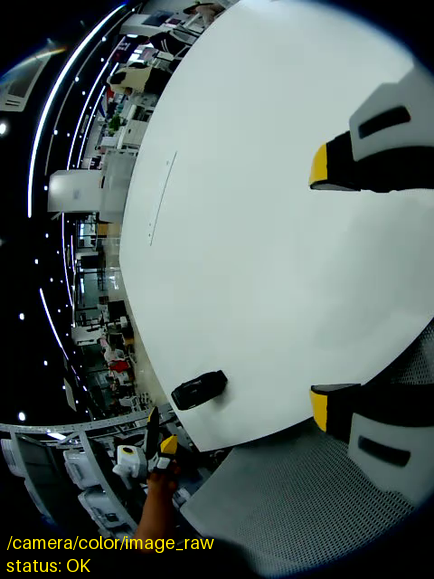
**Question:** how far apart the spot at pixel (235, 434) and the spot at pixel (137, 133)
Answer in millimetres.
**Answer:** 3424 millimetres

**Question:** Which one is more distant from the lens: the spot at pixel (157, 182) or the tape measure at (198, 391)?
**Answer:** The spot at pixel (157, 182)

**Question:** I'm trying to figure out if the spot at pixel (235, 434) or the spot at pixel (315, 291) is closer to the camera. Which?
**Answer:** The spot at pixel (315, 291)

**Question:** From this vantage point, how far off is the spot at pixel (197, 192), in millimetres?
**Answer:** 337 millimetres

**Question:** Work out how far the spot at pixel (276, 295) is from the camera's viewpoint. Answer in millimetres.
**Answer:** 222 millimetres

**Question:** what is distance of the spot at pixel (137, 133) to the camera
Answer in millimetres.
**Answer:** 2014 millimetres

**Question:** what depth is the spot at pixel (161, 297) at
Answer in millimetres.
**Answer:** 513 millimetres

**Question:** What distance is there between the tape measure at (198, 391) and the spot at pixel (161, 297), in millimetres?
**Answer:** 296 millimetres

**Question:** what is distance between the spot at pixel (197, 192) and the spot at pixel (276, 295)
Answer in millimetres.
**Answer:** 251 millimetres

